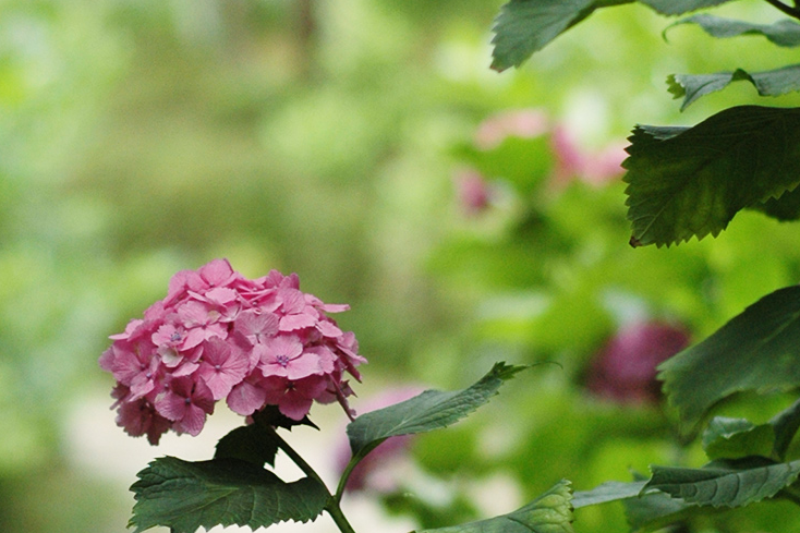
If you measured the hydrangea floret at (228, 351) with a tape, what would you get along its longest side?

about 0.133 metres

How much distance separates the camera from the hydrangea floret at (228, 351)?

about 0.893 metres

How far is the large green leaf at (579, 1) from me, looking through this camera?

about 0.879 metres

